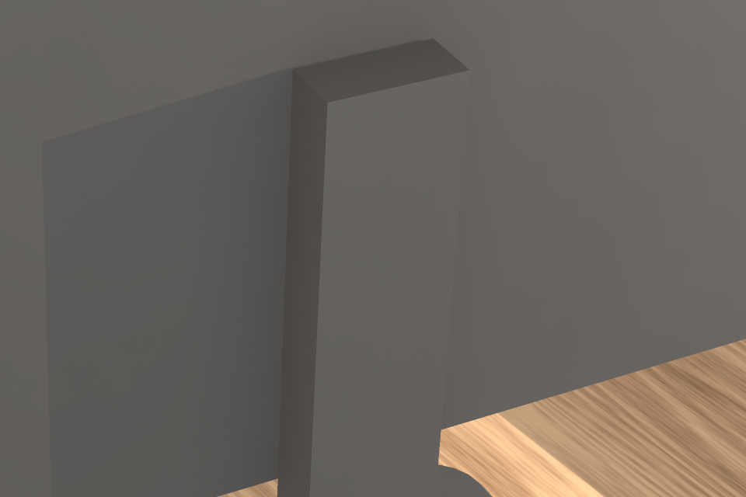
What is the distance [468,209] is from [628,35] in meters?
0.09

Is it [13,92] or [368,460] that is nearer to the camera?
[13,92]

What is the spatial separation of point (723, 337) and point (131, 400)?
271mm

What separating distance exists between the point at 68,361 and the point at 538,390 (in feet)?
0.70

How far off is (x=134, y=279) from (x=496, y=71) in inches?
5.91

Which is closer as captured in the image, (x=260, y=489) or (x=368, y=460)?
(x=368, y=460)

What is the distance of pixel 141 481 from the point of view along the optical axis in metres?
0.90

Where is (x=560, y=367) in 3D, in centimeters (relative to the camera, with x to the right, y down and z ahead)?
(7.4, 4.7, 98.2)

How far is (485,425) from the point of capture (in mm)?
1142

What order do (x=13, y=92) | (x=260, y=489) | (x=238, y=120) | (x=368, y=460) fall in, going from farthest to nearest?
(x=260, y=489) > (x=368, y=460) > (x=238, y=120) > (x=13, y=92)

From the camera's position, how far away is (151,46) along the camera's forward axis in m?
0.81

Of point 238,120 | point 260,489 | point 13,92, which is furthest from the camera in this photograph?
point 260,489

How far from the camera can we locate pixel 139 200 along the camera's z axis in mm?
836

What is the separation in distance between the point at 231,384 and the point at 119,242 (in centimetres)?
8.5

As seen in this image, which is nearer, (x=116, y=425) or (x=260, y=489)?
(x=116, y=425)

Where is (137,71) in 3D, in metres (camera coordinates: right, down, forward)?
(-0.077, -0.058, 0.809)

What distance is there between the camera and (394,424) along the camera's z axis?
2.996 feet

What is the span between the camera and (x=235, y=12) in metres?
0.82

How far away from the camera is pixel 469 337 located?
0.95 meters

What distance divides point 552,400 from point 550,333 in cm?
19.6

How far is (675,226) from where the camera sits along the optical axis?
3.195ft

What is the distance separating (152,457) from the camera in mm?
899

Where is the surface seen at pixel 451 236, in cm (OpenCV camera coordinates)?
(2.8, -0.4, 87.9)
